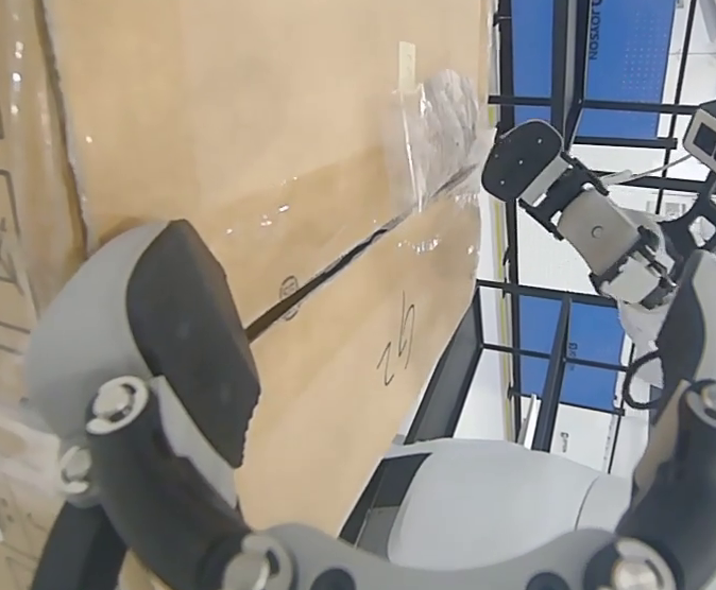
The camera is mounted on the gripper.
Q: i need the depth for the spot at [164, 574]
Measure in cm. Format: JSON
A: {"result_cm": 7.1}
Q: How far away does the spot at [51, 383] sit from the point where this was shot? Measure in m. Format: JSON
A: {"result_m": 0.089}
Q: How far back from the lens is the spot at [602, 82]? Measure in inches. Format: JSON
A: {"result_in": 105.2}
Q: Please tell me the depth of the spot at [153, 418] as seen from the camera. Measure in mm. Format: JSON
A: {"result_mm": 80}
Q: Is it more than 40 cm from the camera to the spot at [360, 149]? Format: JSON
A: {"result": false}
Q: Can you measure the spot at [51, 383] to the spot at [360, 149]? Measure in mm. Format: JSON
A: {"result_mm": 120}
